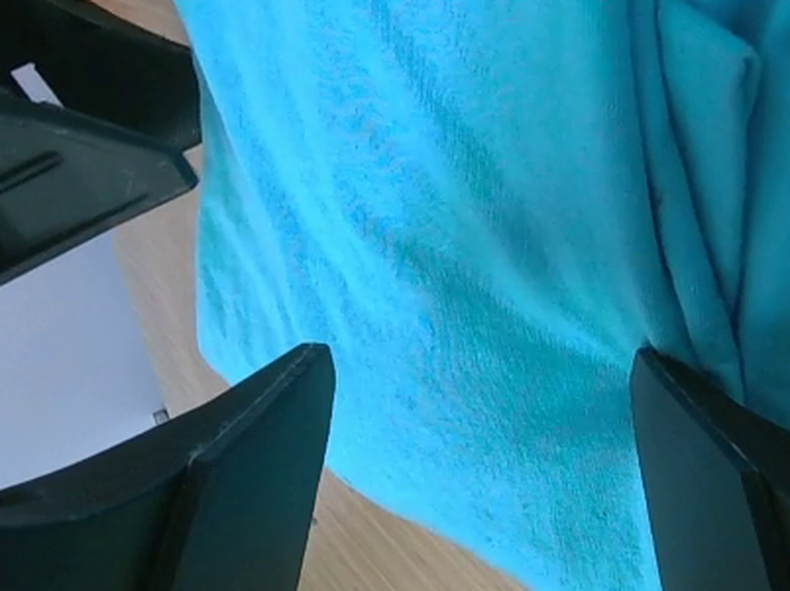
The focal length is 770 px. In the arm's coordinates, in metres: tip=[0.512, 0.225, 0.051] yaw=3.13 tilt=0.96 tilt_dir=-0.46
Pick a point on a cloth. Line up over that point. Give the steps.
Cloth: pixel (543, 57)
Going straight down, the gripper lands at: (524, 339)
Offset right in the picture ≈ 0.005 m
Offset up in the picture ≈ 0.058 m
Picture right, in the arm's axes = (cos(yaw), sin(yaw)) = (cos(3.13), sin(3.13)) = (-1.000, 0.012)
Picture up, in the arm's axes = (-sin(yaw), cos(yaw)) = (-0.012, -1.000)
Move = offset right × picture right + offset up × picture up = 0.005 × (-1.000, 0.012) + 0.058 × (-0.012, -1.000) = (-0.006, -0.058) m
Goal = tip + move = (0.512, 0.225) + (-0.006, -0.058) = (0.506, 0.167) m
Length of the move = √((-0.006)² + (-0.058)²) = 0.058 m
Lined up before the move (within 0.02 m)? 0.058 ≥ 0.02, so no
